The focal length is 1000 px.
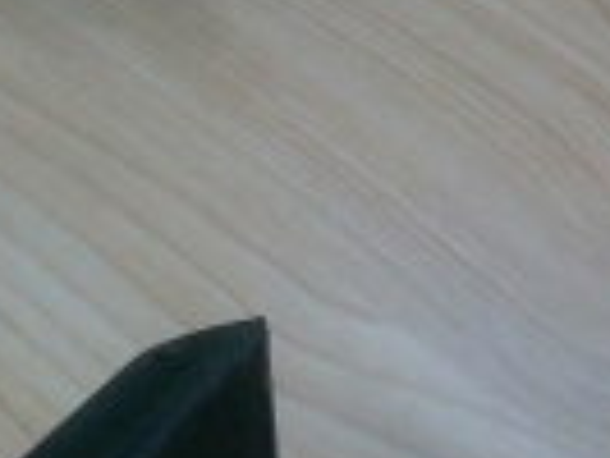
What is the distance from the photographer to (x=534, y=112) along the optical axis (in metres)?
0.20

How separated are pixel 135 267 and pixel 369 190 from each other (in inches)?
1.77

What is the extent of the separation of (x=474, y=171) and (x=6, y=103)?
10.0 cm

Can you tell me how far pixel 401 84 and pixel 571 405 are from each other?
8.4 cm

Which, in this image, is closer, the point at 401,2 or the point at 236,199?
the point at 236,199

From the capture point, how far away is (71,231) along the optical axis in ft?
0.67

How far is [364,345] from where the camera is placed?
17.2 centimetres

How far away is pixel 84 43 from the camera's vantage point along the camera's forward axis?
0.783 ft

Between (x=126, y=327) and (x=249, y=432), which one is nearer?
(x=249, y=432)

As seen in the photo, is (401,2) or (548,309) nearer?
(548,309)

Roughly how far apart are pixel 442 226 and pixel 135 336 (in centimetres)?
5.7

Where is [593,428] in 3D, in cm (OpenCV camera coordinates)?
(4.6, 3.2, 15.3)

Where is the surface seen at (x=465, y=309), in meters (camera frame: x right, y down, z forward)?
(0.028, 0.014, 0.173)

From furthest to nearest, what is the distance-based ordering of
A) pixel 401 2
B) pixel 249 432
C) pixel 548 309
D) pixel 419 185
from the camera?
pixel 401 2, pixel 419 185, pixel 548 309, pixel 249 432

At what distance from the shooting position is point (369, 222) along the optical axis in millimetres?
190

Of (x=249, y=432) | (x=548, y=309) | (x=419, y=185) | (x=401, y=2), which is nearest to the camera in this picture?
(x=249, y=432)

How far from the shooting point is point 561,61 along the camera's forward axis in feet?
0.68

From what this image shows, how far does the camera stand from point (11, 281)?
19.8 centimetres

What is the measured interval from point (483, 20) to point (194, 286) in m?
0.09

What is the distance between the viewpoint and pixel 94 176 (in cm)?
21.1

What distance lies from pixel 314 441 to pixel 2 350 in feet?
0.20

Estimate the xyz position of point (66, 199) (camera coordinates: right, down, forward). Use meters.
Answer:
(-0.044, -0.005, 0.209)

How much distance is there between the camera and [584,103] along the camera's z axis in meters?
0.20
